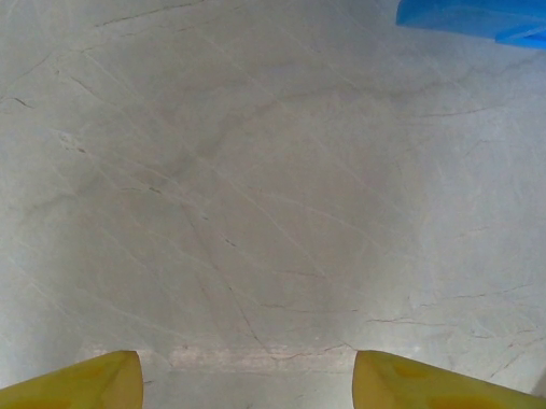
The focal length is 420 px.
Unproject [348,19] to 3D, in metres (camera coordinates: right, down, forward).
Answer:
(0.031, -0.075, 0.176)

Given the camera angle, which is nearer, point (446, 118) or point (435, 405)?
point (435, 405)

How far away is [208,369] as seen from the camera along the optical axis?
0.19 meters

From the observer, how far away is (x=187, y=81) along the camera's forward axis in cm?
16.6

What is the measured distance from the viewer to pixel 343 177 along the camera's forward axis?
0.19 m

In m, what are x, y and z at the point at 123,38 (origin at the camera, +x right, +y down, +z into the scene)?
(-0.057, -0.063, 0.158)

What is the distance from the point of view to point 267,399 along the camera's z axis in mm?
200

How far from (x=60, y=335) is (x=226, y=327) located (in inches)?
2.81

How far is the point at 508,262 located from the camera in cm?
21.6

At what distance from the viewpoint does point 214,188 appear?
0.18 meters

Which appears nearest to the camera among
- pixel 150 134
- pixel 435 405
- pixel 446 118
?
pixel 435 405

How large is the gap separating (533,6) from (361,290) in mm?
126

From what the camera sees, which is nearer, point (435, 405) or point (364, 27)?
point (435, 405)

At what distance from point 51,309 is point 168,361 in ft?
0.18

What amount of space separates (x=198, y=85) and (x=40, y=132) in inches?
2.52

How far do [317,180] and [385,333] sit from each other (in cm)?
8.4

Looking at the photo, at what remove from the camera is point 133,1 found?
0.16 meters

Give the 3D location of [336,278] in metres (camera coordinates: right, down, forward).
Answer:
(0.029, 0.034, 0.196)

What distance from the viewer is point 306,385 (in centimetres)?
20.4

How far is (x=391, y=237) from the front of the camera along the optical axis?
19.9cm

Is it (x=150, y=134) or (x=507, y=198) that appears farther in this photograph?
(x=507, y=198)

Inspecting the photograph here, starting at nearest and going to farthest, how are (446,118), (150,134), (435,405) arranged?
(435,405) < (150,134) < (446,118)

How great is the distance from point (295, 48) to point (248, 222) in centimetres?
7.4
